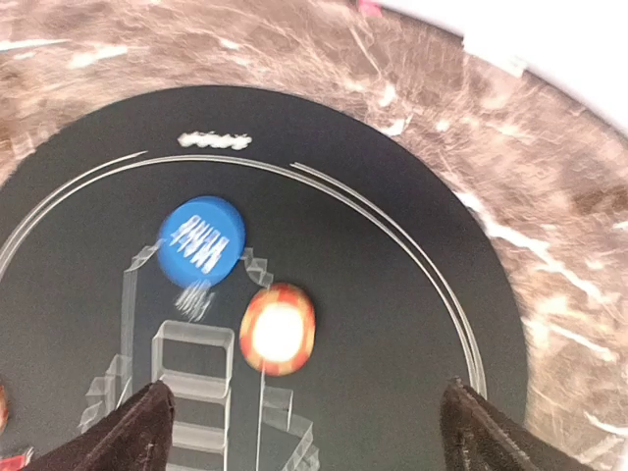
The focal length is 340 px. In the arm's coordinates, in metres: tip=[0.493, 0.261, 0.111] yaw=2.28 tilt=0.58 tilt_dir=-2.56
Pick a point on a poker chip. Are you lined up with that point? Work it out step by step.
Poker chip: pixel (277, 330)
Going straight down, the gripper lands at: (293, 349)
Error right in the picture ≈ -0.009 m
Error up in the picture ≈ 0.011 m
Picture right, in the arm's axes = (cos(yaw), sin(yaw)) = (cos(2.28), sin(2.28)) = (-0.651, 0.759)
Picture up, in the arm's axes = (-sin(yaw), cos(yaw)) = (-0.759, -0.651)
Move = error right * picture right + error up * picture up = -0.009 * (-0.651, 0.759) + 0.011 * (-0.759, -0.651) = (-0.002, -0.014) m
New position = tip + move = (0.493, 0.261) + (-0.002, -0.014) = (0.491, 0.247) m
Length of the move = sqrt((-0.002)^2 + (-0.014)^2) = 0.014 m
Lined up (within 0.02 m)? 0.014 < 0.02, so yes
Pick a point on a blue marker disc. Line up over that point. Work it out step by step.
Blue marker disc: pixel (201, 241)
Going straight down, the gripper lands at: (293, 349)
Error right in the picture ≈ -0.054 m
Error up in the picture ≈ 0.062 m
Picture right, in the arm's axes = (cos(yaw), sin(yaw)) = (cos(2.28), sin(2.28)) = (-0.651, 0.759)
Picture up, in the arm's axes = (-sin(yaw), cos(yaw)) = (-0.759, -0.651)
Move = error right * picture right + error up * picture up = -0.054 * (-0.651, 0.759) + 0.062 * (-0.759, -0.651) = (-0.012, -0.081) m
New position = tip + move = (0.493, 0.261) + (-0.012, -0.081) = (0.481, 0.180) m
Length of the move = sqrt((-0.012)^2 + (-0.081)^2) = 0.082 m
Lined up already (within 0.02 m)? 0.082 >= 0.02, so no
